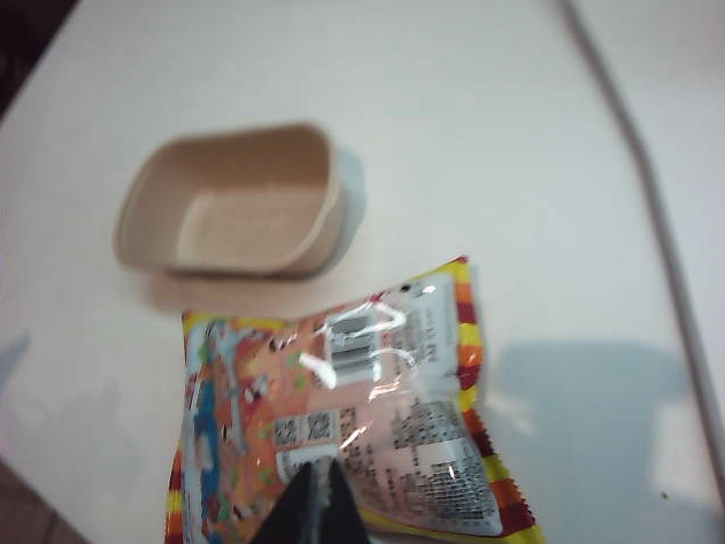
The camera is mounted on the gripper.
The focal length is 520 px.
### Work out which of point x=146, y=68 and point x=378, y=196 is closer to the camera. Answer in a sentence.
Of the two, point x=146, y=68 and point x=378, y=196, the one nearest the camera is point x=378, y=196.

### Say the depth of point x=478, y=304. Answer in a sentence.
The distance from the camera to point x=478, y=304 is 29.9 cm.

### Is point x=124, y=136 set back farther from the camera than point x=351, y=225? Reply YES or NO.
YES

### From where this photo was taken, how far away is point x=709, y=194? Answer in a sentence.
From where the picture was taken, point x=709, y=194 is about 26.5 cm away.

